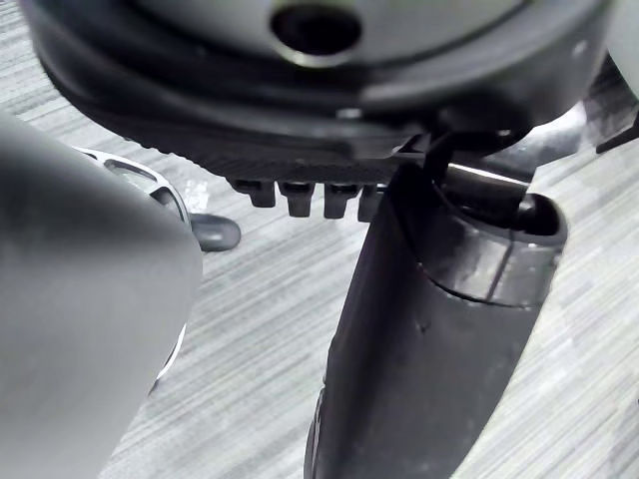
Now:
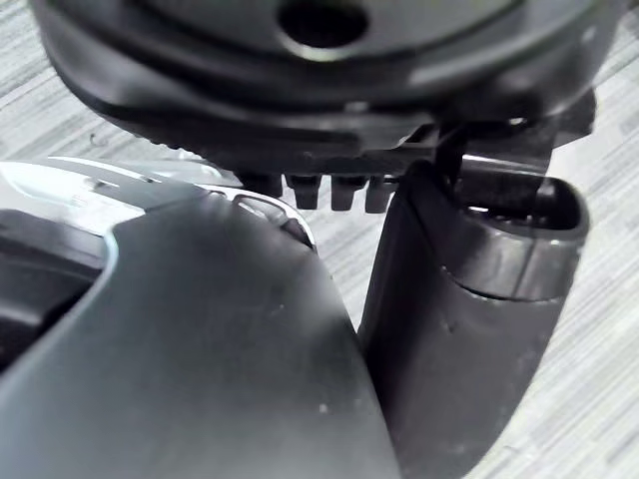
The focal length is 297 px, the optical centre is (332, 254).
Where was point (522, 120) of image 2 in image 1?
on the gripper
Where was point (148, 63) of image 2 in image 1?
on the gripper
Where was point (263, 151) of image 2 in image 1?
on the gripper
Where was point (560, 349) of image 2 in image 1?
hidden
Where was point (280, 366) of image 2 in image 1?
out of view
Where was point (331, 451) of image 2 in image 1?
out of view
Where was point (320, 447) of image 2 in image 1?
out of view
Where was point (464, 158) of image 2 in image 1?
moved
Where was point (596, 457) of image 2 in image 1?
out of view
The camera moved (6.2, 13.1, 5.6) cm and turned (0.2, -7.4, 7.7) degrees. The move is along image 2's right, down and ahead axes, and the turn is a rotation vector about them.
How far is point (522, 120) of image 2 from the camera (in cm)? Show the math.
Same point in image 1: it moves with the camera, so can't triangulate
Depth: about 5.0 cm
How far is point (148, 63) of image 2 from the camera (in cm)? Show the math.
Same point in image 1: it moves with the camera, so can't triangulate
Depth: about 4.4 cm
